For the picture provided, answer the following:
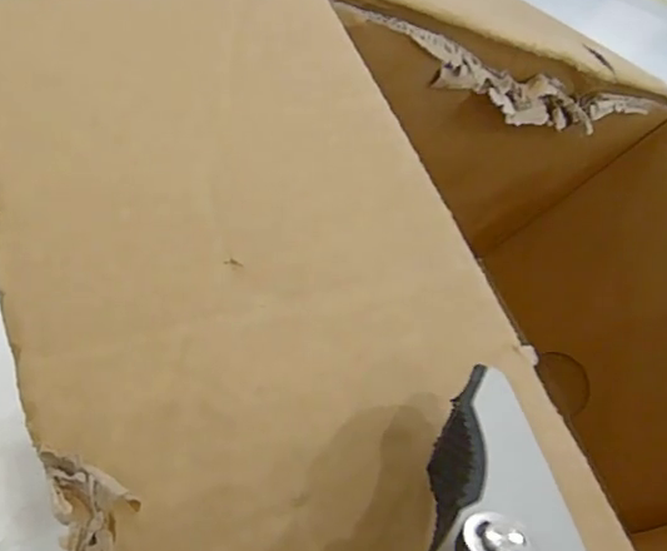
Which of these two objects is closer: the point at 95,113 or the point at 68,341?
the point at 68,341

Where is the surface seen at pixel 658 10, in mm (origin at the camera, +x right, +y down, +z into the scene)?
(2431, -2002, 5429)

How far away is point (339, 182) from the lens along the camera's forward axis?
0.518ft

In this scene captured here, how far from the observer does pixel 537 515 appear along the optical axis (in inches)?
3.81

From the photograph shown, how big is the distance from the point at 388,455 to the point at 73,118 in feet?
0.339

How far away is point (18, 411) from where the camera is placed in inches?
8.86

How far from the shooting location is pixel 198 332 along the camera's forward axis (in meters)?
0.121

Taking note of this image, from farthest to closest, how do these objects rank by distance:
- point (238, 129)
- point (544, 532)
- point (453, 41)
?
point (453, 41), point (238, 129), point (544, 532)

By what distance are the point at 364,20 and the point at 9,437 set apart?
20.9 cm

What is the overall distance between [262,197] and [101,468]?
0.073 meters

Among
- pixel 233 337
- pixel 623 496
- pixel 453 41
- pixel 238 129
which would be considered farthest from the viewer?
pixel 623 496

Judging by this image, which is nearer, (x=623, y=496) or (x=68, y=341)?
(x=68, y=341)

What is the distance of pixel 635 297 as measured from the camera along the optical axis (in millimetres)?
434

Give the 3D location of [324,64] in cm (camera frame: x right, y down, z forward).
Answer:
(-0.3, -5.9, 18.1)

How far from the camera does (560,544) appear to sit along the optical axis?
93 mm

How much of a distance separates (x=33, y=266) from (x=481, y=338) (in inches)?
4.07

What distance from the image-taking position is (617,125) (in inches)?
15.79

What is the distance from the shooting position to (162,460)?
0.355 ft

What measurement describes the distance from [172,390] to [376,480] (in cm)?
4.5

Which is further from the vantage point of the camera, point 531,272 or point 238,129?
point 531,272

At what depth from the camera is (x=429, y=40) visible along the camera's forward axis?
261 millimetres

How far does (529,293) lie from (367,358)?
37.3 cm

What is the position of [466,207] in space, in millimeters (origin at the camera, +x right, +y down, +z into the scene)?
(79, -41, 411)
